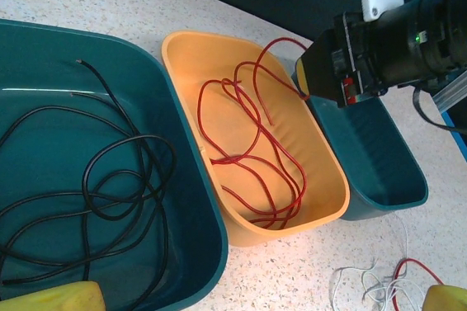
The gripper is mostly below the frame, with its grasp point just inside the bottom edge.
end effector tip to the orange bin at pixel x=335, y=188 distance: 27.9 cm.
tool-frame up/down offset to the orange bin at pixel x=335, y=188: Down 9.4 cm.
